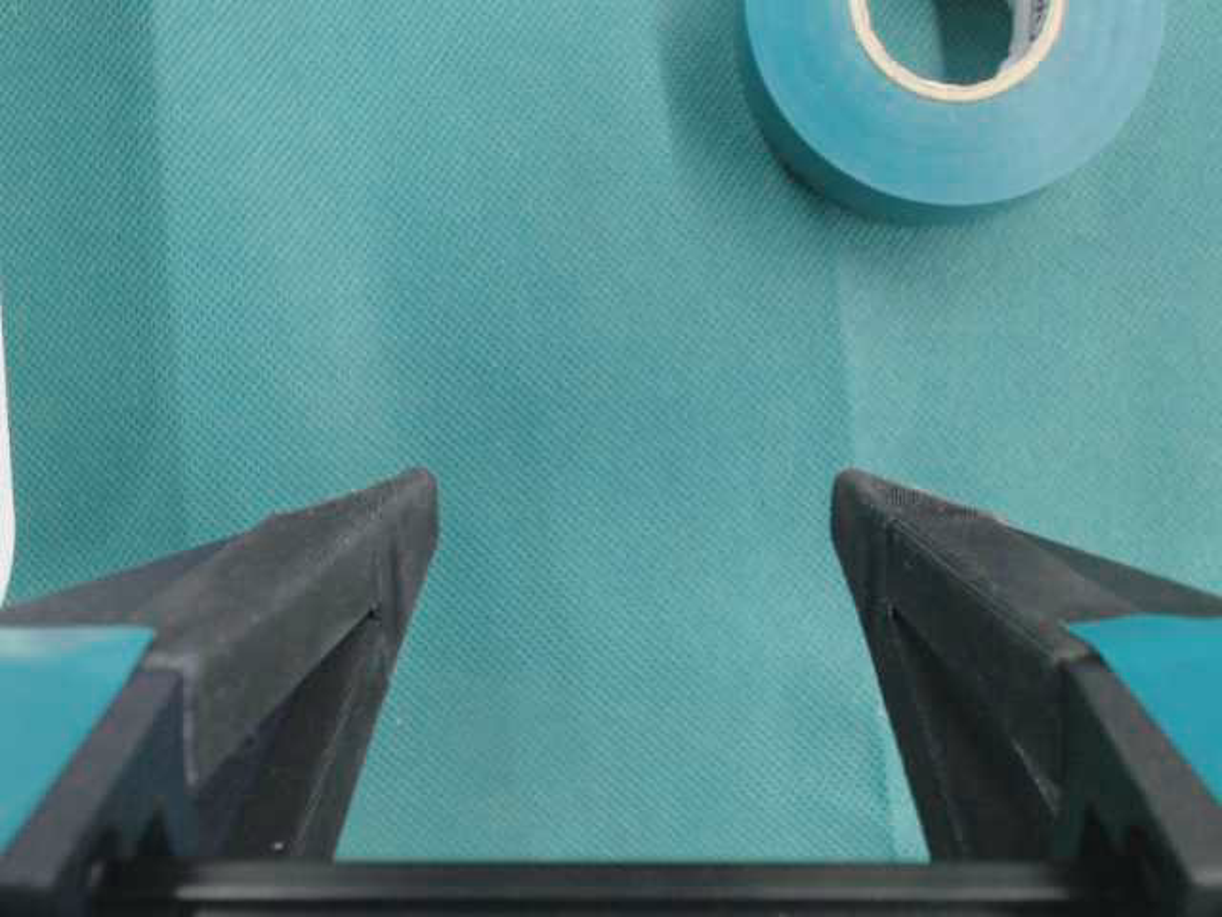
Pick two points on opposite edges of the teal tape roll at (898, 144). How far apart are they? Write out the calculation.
True size ≈ 6.3 cm
Edge pixels: (755, 110), (1131, 110)
Apparent size = 1131 - 755 = 376 px
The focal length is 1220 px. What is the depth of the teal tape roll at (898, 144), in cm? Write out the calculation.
Depth = focal length × true size / apparent size = 1220 × 6.3 / 376 = 20.4 cm
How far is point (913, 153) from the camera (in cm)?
20.3
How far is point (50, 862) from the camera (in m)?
0.075
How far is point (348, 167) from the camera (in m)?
0.222
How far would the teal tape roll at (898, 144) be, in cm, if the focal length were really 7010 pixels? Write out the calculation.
Depth = focal length × true size / apparent size = 7010 × 6.3 / 376 = 117.5 cm
